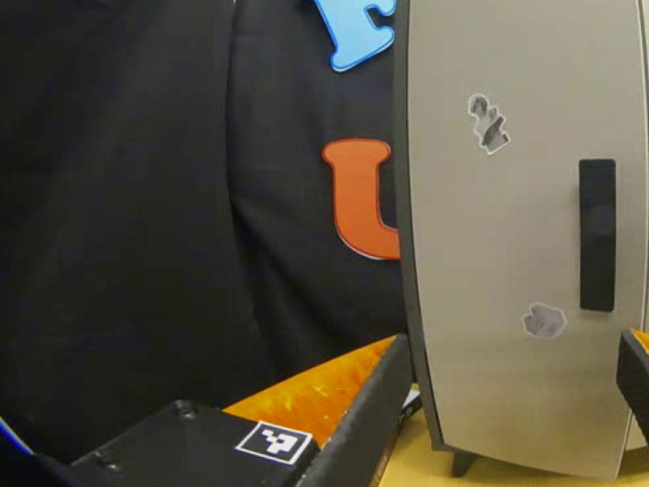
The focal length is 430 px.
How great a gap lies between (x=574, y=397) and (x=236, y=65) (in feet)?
3.29

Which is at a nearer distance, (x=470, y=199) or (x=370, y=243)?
(x=470, y=199)

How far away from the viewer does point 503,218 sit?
35.9 centimetres

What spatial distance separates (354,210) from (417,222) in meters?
0.56

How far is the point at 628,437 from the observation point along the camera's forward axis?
32.6cm

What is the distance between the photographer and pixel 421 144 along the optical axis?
40.3 cm

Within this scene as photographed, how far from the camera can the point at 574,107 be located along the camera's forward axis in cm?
27.9

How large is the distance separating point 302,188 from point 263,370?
1.763 feet

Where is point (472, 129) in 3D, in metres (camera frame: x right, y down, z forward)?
(0.134, -0.119, 0.357)

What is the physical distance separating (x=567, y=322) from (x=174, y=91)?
867 millimetres

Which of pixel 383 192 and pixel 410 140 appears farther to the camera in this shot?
pixel 383 192

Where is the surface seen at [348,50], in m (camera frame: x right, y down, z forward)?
(0.026, -0.497, 0.899)

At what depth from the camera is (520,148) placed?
32.8 centimetres

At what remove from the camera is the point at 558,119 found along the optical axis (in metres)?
0.29

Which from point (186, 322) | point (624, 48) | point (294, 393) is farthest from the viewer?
point (186, 322)

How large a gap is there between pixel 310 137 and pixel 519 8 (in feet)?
2.36

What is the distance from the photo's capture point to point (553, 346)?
0.36 metres

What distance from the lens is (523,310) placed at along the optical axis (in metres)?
0.37

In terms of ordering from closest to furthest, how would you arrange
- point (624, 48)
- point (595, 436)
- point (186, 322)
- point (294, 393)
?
point (294, 393) < point (624, 48) < point (595, 436) < point (186, 322)

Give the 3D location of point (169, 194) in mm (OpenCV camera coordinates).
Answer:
(-345, -93, 872)

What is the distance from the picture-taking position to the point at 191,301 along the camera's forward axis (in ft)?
3.04

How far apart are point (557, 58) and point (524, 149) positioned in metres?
0.10

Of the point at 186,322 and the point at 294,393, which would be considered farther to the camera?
the point at 186,322
